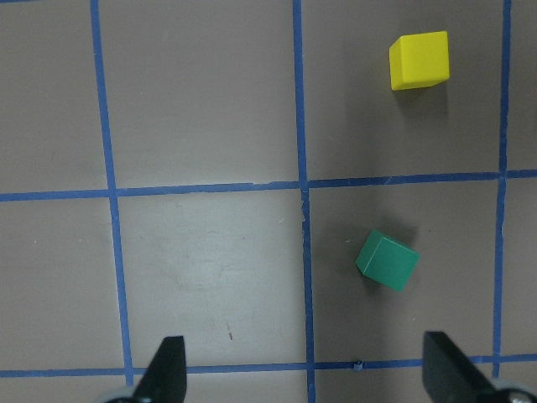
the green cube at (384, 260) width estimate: 6.5 cm.
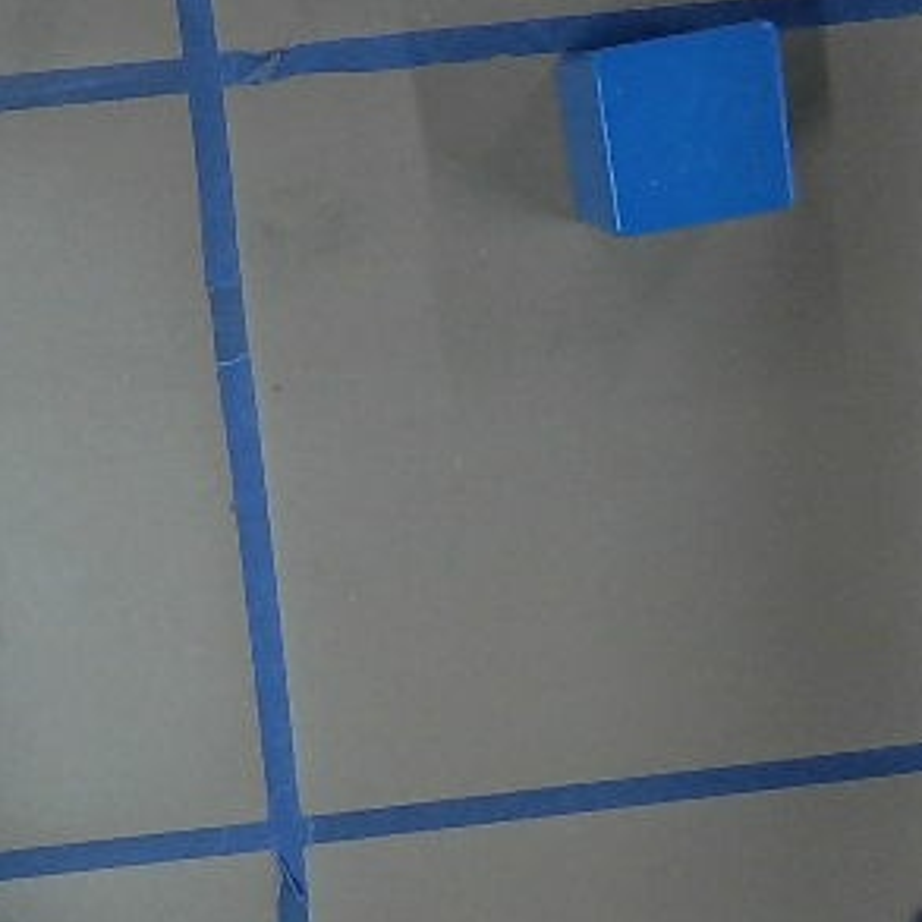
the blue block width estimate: 5.7 cm.
